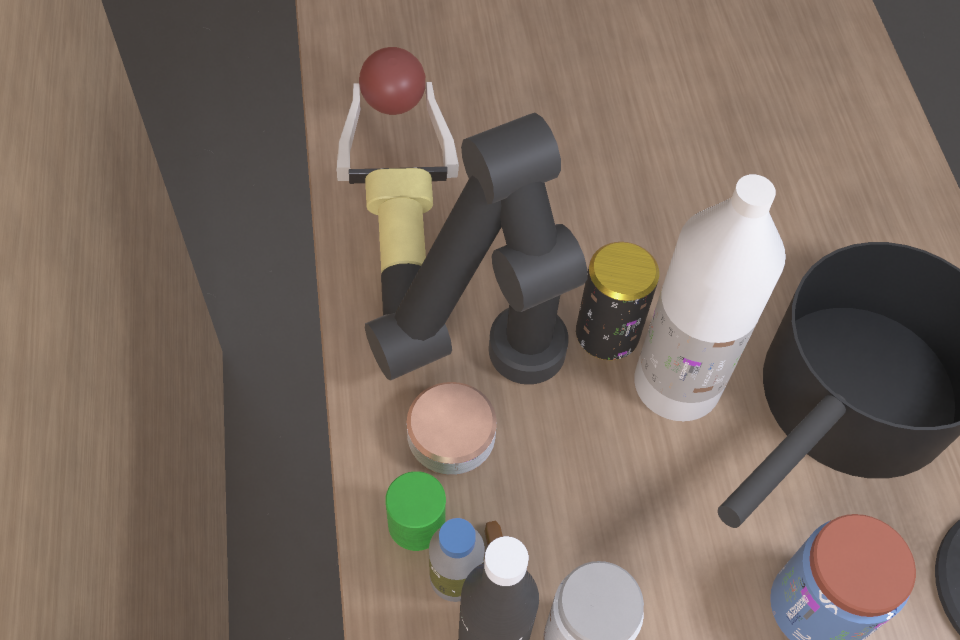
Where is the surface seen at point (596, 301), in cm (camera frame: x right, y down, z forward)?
(10.9, -1.7, 101.9)

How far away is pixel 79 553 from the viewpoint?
1.02 meters

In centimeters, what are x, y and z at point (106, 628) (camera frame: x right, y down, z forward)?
(-37.4, 30.9, 108.7)

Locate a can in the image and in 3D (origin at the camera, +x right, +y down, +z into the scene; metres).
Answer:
[451, 428], at (-0.027, 0.102, 1.015)

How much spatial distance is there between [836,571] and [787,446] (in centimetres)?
11.0

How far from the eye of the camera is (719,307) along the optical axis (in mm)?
887

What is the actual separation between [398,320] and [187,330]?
2.743 feet

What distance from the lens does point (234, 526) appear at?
6.405 ft

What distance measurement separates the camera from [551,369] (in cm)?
106.4

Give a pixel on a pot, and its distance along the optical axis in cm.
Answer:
(869, 357), 110.7 cm

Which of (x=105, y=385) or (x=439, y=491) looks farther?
(x=105, y=385)

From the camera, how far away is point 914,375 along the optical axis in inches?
43.21

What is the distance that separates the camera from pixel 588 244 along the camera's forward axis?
1172mm

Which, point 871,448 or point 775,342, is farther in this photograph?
point 775,342

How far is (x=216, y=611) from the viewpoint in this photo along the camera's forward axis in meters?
1.75

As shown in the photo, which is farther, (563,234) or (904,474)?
(904,474)

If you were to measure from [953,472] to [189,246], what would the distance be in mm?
1642

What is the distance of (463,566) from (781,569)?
1.000ft

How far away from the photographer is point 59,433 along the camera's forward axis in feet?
3.27
